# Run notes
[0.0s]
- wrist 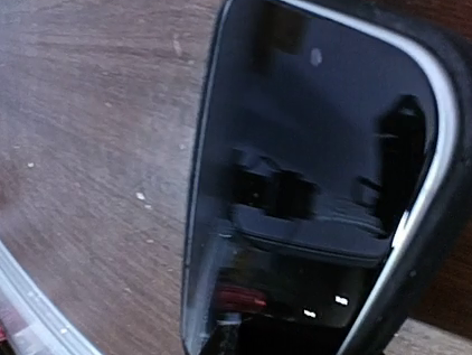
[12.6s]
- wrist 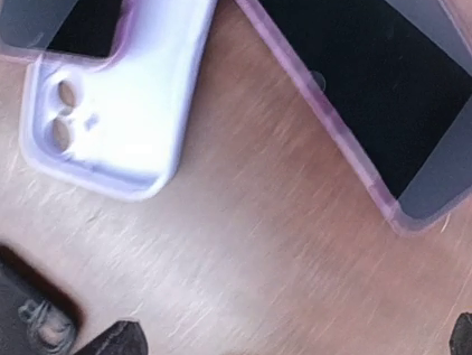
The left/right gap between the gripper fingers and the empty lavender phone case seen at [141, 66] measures 66 mm to the left.
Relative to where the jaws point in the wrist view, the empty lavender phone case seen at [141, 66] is 56 mm up.
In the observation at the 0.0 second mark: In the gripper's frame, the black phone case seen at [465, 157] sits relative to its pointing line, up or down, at 63 mm up.
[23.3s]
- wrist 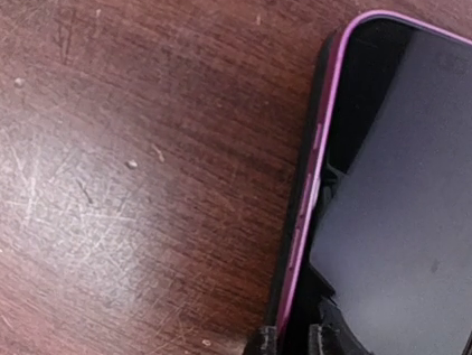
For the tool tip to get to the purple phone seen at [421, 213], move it 34 mm to the right, 28 mm up and 22 mm forward.
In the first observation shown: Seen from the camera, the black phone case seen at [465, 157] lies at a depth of 55 mm.
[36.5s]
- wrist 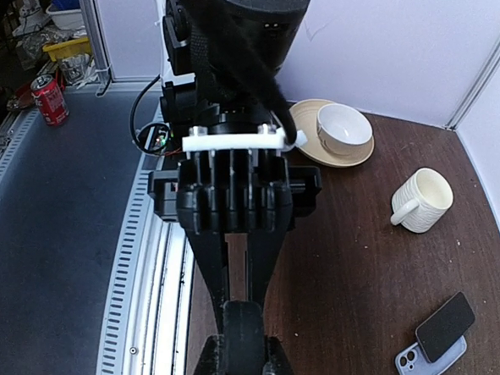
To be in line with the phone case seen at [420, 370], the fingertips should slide 283 mm to the right.
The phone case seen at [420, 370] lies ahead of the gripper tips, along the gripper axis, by 142 mm.
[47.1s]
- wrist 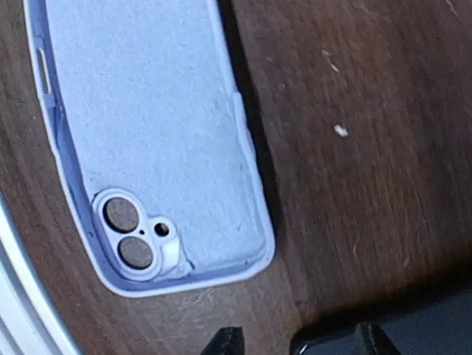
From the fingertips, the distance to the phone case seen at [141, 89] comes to 104 mm.
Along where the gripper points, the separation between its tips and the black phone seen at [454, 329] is 42 mm.
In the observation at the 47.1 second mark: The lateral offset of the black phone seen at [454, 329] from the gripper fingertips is 75 mm to the right.
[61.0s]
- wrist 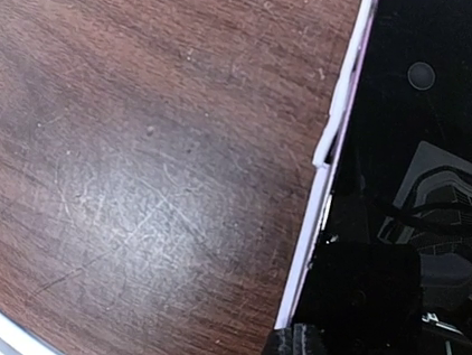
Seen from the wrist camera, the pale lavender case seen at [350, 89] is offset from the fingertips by 13 mm to the right.
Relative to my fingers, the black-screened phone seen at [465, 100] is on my right.
